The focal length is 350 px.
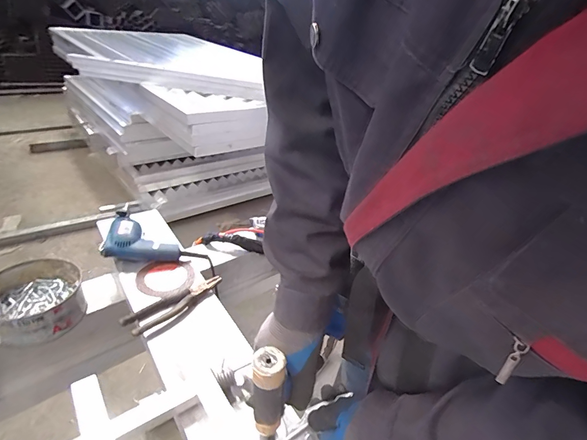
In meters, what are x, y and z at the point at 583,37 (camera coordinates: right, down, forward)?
(0.106, -0.067, 0.127)

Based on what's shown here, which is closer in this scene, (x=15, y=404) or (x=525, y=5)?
(x=525, y=5)

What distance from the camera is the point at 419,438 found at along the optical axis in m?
0.360

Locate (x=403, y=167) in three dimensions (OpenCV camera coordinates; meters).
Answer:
(0.063, -0.030, 0.200)

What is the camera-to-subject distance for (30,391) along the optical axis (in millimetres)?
688

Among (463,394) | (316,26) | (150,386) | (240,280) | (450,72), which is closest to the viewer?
(450,72)

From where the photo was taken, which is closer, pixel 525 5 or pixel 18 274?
pixel 525 5

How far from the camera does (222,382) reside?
1.778ft

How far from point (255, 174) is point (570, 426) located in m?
2.276

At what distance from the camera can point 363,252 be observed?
0.825 ft

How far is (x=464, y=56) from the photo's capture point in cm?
16.9

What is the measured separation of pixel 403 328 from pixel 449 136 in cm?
26.7

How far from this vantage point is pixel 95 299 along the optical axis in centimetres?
79.8

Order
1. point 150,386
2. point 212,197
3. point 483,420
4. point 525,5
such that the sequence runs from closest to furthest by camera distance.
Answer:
point 525,5, point 483,420, point 150,386, point 212,197

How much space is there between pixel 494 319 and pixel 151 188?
213.2cm

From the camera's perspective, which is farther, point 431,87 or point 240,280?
point 240,280

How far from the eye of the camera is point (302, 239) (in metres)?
0.391

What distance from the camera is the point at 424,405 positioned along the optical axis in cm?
37.9

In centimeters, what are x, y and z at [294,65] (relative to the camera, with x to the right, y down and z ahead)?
(0.1, -16.4, 37.5)

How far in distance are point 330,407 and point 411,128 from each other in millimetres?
414

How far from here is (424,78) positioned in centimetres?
18.7

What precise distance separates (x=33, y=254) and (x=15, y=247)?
0.317 feet

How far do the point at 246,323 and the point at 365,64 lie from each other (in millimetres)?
1370
